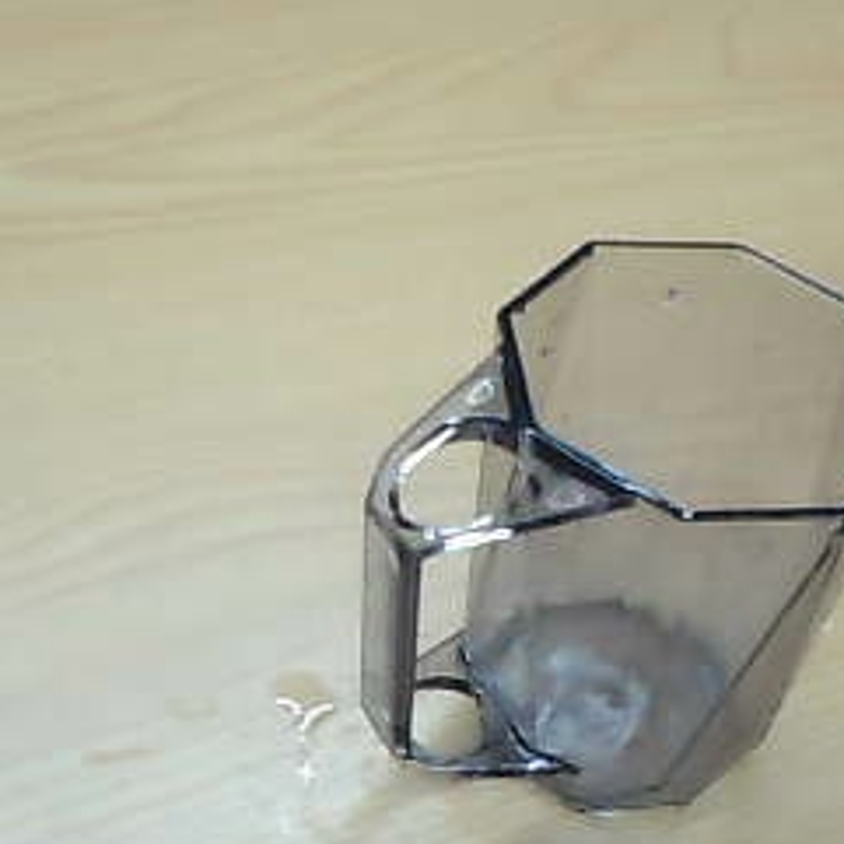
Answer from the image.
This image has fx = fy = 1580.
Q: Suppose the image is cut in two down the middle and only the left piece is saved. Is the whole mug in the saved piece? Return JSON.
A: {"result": "no"}
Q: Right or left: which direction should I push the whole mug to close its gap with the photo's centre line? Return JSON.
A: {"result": "left"}
